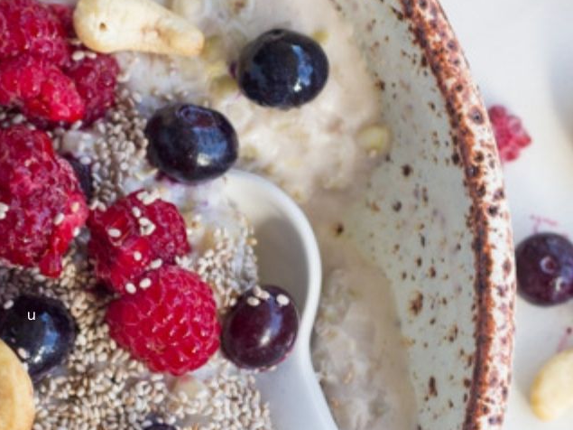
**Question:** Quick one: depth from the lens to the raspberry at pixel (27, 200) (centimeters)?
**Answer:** approx. 35.7 cm

